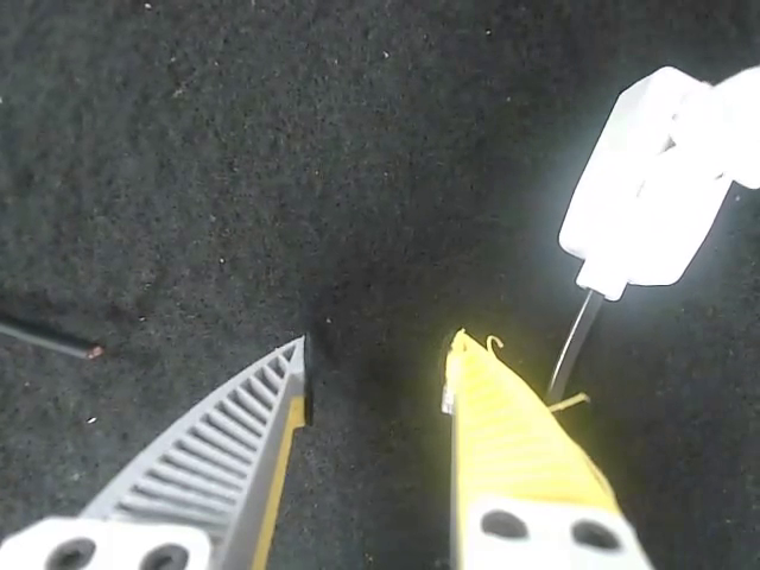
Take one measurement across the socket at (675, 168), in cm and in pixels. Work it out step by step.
True span ~ 5.4 cm
Edges: (614, 300), (715, 86)
Span in pixels = sqrt((715 - 614)**2 + (300 - 86)**2) = 237 px
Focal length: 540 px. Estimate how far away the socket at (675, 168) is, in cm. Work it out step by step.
Depth = focal length * true span / span in pixels = 540 * 5.4 / 237 = 12.3 cm
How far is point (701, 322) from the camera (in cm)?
14.9
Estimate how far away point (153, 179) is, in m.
0.14
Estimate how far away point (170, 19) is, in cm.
14.2
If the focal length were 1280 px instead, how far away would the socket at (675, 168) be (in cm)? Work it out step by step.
Depth = focal length * true span / span in pixels = 1280 * 5.4 / 237 = 29.2 cm
